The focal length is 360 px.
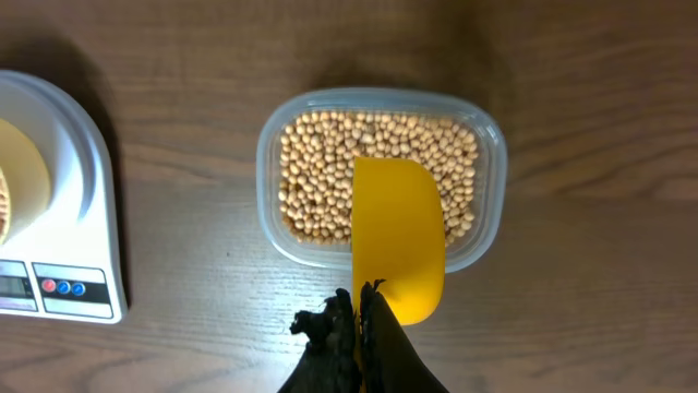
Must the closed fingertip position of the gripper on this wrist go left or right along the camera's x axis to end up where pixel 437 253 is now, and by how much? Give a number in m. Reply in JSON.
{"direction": "right", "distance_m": 0.032}

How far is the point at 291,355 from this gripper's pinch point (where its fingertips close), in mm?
286

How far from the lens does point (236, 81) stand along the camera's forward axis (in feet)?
0.958

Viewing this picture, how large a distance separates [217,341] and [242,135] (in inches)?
8.04

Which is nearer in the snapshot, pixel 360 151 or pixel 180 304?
pixel 360 151

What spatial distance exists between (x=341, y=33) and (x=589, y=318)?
0.331 metres

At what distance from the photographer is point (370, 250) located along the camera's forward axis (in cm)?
11.5

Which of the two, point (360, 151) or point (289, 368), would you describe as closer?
point (360, 151)

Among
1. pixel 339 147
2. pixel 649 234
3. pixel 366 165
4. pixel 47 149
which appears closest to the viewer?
pixel 366 165

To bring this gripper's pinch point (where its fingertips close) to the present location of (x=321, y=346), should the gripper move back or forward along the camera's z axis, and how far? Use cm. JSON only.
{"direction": "back", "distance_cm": 2.4}

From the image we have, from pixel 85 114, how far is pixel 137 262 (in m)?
0.139

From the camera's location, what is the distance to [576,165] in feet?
0.955

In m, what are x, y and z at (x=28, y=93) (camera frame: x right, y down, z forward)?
(-0.241, -0.077, 0.267)

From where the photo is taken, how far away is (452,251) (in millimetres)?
247

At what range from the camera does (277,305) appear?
1.101 feet

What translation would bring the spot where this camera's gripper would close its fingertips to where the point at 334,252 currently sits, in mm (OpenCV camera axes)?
(-8, 7, 159)

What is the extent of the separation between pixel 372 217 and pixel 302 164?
138 mm

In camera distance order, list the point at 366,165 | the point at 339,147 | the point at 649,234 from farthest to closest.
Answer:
the point at 649,234 > the point at 339,147 > the point at 366,165

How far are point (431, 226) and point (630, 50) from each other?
271 millimetres

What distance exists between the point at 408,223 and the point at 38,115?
304 millimetres

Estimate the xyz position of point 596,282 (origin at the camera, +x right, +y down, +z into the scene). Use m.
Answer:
(0.222, 0.078, 0.311)

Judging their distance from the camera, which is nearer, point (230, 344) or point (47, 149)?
point (47, 149)

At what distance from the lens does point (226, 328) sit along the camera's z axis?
344 mm

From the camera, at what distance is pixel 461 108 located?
8.71 inches

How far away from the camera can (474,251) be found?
0.773 feet

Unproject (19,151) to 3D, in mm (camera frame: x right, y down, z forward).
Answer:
(-234, -31, 252)

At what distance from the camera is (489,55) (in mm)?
277
